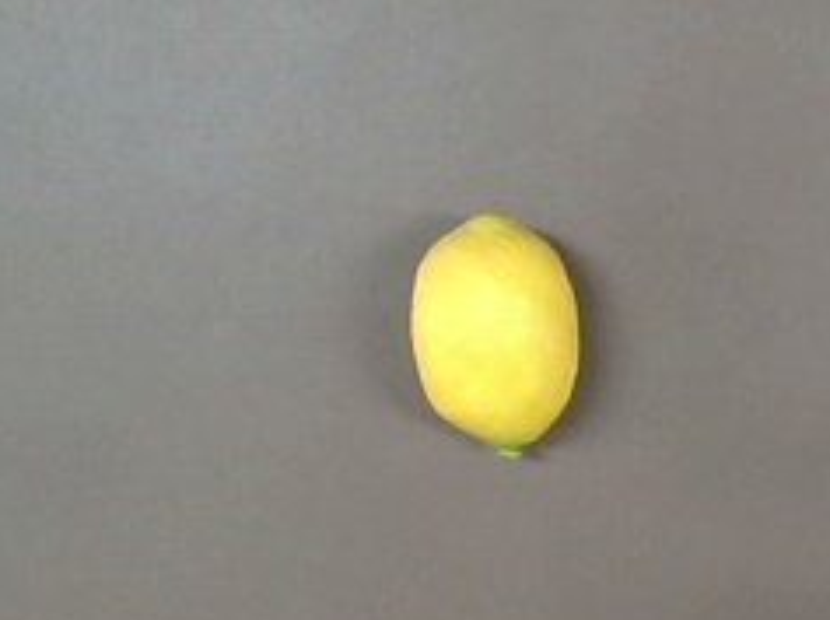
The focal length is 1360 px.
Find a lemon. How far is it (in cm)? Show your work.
Pixel: (492, 295)
Endpoints: (493, 215), (493, 446)
Size in pixels = 446 - 215 = 231 px
Physical size: about 8.6 cm
Distance = focal length * physical size / size in pixels = 1360 * 8.6 / 231 = 50.6 cm
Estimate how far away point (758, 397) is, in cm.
55.2
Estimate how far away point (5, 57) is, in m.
0.540
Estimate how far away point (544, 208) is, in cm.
54.6
